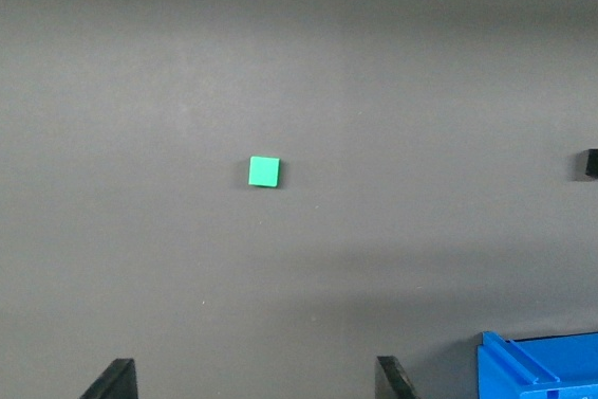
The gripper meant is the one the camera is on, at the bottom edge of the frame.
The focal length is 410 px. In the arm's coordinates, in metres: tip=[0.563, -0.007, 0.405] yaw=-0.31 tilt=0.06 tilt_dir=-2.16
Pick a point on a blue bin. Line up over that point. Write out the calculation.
Blue bin: pixel (549, 396)
Going straight down, the gripper lands at: (281, 231)
Offset right in the image ~ 0.299 m
Offset up in the image ~ -0.169 m
Image right, in the arm's axes = (cos(yaw), sin(yaw)) = (cos(-0.31), sin(-0.31)) = (0.952, -0.305)
Image up, in the arm's axes = (-sin(yaw), cos(yaw)) = (0.305, 0.952)
Move = offset right * image right + offset up * image up = 0.299 * (0.952, -0.305) + (-0.169) * (0.305, 0.952) = (0.233, -0.252) m
Goal = tip + move = (0.563, -0.007) + (0.233, -0.252) = (0.796, -0.259) m
Distance to move = sqrt(0.233**2 + (-0.252)**2) = 0.343 m
Already lined up (within 0.02 m)? 0.343 >= 0.02, so no
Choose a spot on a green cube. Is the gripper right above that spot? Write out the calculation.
Green cube: pixel (264, 171)
Going straight down, the gripper lands at: (281, 231)
Offset right in the image ~ -0.020 m
Offset up in the image ~ 0.082 m
Image right, in the arm's axes = (cos(yaw), sin(yaw)) = (cos(-0.31), sin(-0.31)) = (0.952, -0.305)
Image up, in the arm's axes = (-sin(yaw), cos(yaw)) = (0.305, 0.952)
Move = offset right * image right + offset up * image up = -0.020 * (0.952, -0.305) + 0.082 * (0.305, 0.952) = (0.006, 0.084) m
Goal = tip + move = (0.563, -0.007) + (0.006, 0.084) = (0.569, 0.077) m
Distance to move = sqrt(0.006**2 + 0.084**2) = 0.084 m
Lined up (within 0.02 m)? 0.084 >= 0.02, so no
